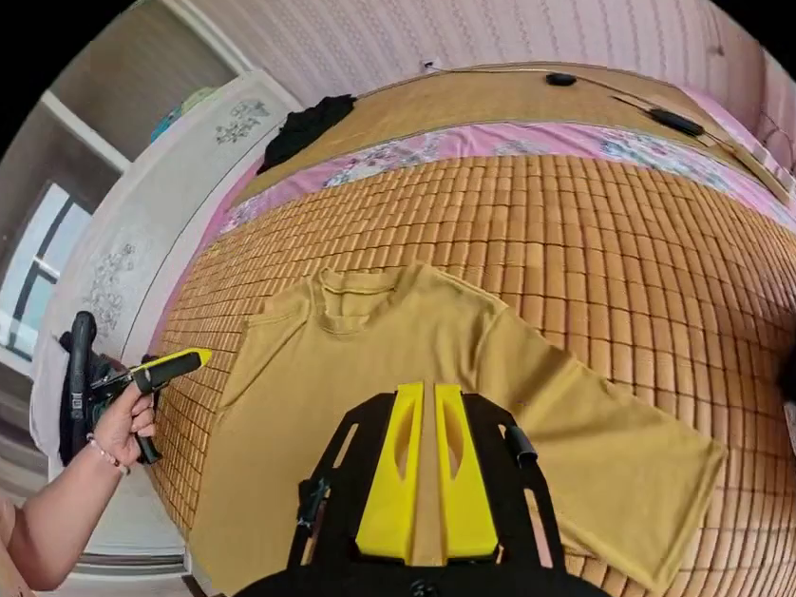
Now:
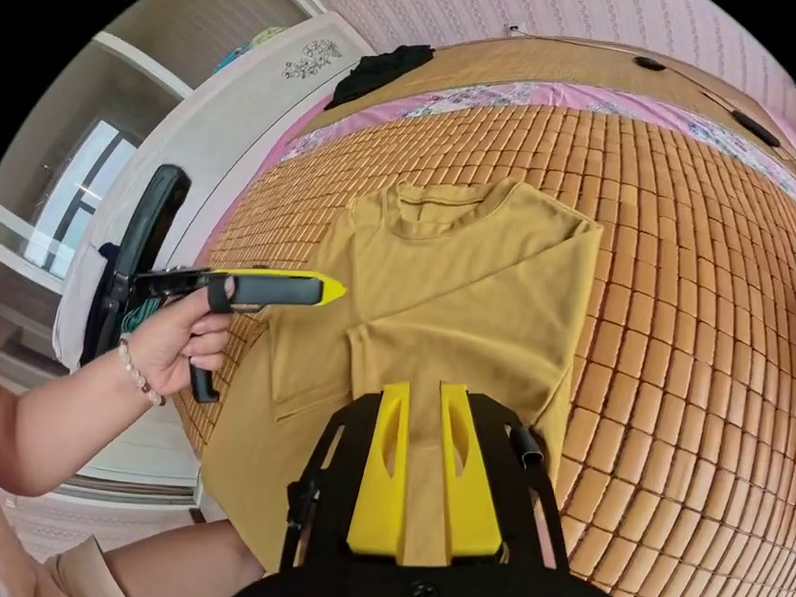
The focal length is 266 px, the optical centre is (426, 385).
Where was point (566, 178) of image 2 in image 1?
[471, 248]
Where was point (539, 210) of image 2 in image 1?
[445, 294]
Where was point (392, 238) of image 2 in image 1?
[321, 333]
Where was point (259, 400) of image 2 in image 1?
[231, 494]
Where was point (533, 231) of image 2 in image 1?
[441, 317]
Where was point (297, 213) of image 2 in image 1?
[237, 299]
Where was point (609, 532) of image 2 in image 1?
hidden
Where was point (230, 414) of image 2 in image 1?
[207, 506]
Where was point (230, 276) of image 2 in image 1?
moved
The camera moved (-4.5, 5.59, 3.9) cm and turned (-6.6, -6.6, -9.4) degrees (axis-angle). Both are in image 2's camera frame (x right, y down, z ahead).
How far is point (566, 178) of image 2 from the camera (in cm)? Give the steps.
Same point in image 1: (471, 248)
Lens distortion: too large to triangulate
Depth by eye ≈ 23.1 cm
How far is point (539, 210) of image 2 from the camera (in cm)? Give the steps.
Same point in image 1: (445, 294)
Lens distortion: too large to triangulate
Depth by eye ≈ 22.8 cm
